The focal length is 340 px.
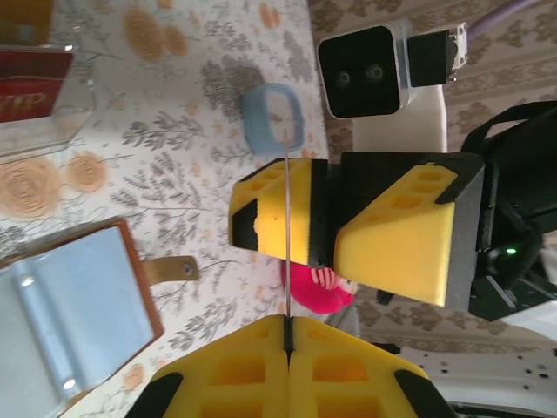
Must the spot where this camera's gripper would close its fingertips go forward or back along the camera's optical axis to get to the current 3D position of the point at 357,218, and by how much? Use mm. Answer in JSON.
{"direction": "forward", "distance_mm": 18}

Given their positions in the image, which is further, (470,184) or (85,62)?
(85,62)

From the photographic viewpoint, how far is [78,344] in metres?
0.217

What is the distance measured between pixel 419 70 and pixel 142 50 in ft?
0.814

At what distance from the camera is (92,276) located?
0.753 feet

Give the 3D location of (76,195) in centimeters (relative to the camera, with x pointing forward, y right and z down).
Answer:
(23.5, -14.4, -1.0)

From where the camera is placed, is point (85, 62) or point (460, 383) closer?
point (85, 62)

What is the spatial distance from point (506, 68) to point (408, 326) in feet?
1.887

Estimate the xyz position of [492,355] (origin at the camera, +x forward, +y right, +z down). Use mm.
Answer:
(421, 264, 183)

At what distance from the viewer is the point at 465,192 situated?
0.372 feet

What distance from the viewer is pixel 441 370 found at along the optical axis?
43.2cm

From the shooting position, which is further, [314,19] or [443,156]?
[314,19]

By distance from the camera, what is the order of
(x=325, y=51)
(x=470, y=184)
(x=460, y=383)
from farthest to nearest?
(x=460, y=383)
(x=325, y=51)
(x=470, y=184)

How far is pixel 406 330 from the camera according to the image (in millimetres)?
789

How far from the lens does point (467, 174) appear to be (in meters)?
0.123

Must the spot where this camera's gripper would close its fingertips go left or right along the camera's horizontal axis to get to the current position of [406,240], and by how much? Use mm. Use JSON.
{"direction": "right", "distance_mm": 37}

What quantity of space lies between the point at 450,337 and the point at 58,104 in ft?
2.695

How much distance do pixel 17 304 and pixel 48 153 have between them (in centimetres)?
9.5

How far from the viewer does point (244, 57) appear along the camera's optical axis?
0.456 m

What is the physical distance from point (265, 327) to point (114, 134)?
0.241 meters

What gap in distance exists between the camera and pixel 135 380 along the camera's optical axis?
0.868 feet

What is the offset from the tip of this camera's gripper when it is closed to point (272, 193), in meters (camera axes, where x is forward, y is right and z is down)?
(0.058, -0.006, -0.041)

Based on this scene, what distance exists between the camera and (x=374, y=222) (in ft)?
0.349

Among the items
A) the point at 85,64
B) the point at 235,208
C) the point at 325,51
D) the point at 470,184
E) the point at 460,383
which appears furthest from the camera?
the point at 460,383

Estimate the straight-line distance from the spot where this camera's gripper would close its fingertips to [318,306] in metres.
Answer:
0.402

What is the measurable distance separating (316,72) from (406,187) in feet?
2.159

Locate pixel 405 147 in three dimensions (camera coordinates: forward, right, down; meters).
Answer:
(0.171, 0.063, -0.031)
